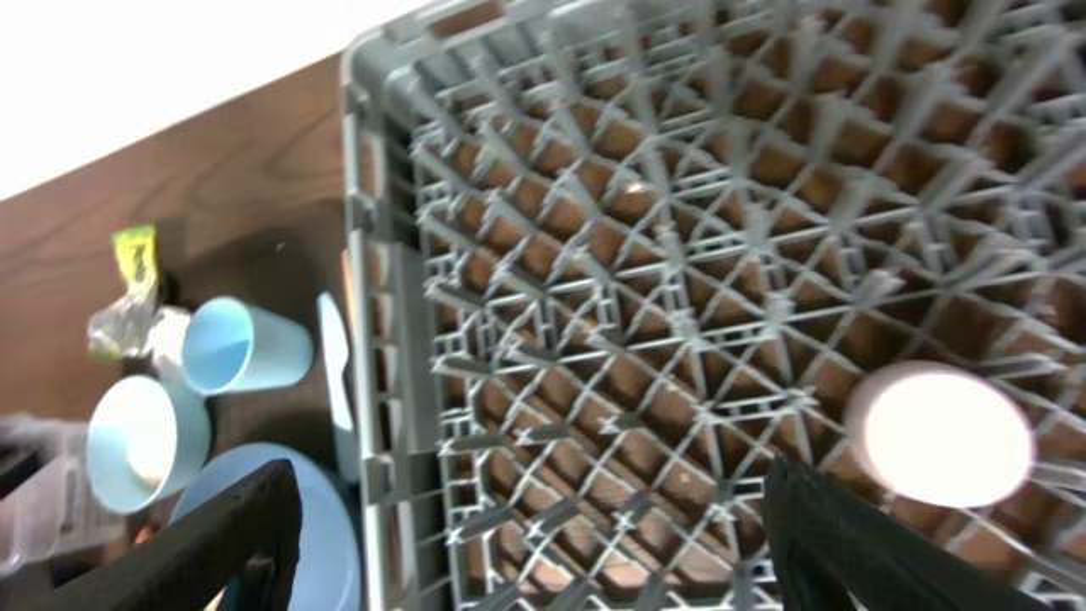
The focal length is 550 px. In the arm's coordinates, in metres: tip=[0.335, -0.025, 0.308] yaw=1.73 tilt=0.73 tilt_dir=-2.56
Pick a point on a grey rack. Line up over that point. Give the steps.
Grey rack: pixel (710, 202)
Going straight down, the gripper lands at: (690, 449)
Offset right in the picture ≈ 0.022 m
Offset up in the picture ≈ 0.174 m
Picture right, in the arm's axes = (cos(yaw), sin(yaw)) = (cos(1.73), sin(1.73)) = (-0.159, 0.987)
Picture up, in the arm's axes = (-sin(yaw), cos(yaw)) = (-0.987, -0.159)
Move = offset right × picture right + offset up × picture up = 0.022 × (-0.159, 0.987) + 0.174 × (-0.987, -0.159) = (-0.175, -0.006) m
New position = tip + move = (0.335, -0.025) + (-0.175, -0.006) = (0.160, -0.031) m
Length of the move = √((-0.175)² + (-0.006)²) = 0.175 m
Already lined up (within 0.02 m)? 0.175 ≥ 0.02, so no
